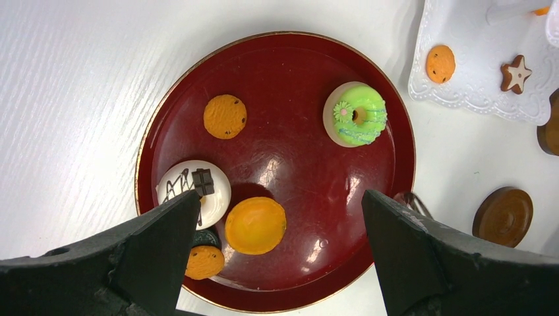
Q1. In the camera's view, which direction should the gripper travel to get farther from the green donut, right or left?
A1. left

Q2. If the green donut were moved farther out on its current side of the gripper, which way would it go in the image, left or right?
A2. right

